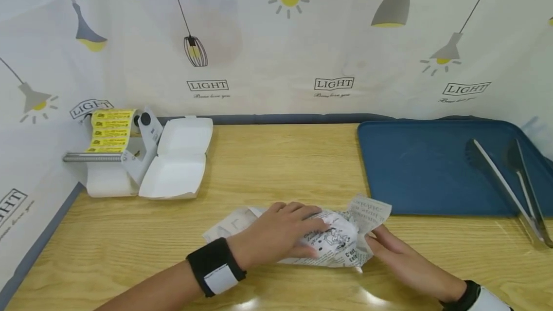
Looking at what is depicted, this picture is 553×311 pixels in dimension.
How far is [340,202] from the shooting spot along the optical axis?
1.614 feet

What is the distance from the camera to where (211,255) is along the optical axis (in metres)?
0.317

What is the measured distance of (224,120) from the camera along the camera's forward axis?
0.654 meters

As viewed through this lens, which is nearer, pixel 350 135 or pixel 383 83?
pixel 383 83

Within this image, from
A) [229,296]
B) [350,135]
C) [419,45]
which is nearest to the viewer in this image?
[229,296]

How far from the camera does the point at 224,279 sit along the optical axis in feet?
1.019

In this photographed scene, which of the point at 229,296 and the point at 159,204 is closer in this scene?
the point at 229,296

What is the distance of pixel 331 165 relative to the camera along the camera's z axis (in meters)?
0.553

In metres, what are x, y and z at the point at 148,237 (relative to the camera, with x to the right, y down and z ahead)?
(-0.245, 0.174, 0.476)

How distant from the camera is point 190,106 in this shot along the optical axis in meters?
0.615

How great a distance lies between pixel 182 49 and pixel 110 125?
231 mm

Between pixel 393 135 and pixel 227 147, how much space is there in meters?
0.406

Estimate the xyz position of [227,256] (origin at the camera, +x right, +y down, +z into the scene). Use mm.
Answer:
(-63, 143, 318)

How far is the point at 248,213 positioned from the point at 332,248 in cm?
17.5

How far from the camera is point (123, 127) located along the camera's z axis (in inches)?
20.00

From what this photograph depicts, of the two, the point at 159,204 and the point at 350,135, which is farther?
the point at 350,135

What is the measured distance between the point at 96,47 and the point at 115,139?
0.193 metres

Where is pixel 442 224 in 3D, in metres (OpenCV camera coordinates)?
(0.310, 0.144, 0.455)

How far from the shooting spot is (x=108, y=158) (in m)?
0.482

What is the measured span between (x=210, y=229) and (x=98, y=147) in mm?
294

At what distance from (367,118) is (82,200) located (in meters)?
0.702

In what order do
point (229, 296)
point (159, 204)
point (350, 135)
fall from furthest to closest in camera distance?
point (350, 135), point (159, 204), point (229, 296)

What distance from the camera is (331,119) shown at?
651mm
